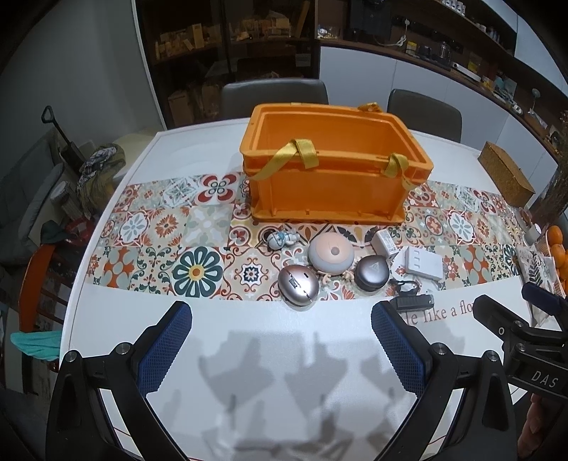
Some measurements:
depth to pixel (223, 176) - 46.7 centimetres
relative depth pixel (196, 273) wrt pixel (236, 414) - 11.5 centimetres
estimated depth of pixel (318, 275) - 33.1 centimetres
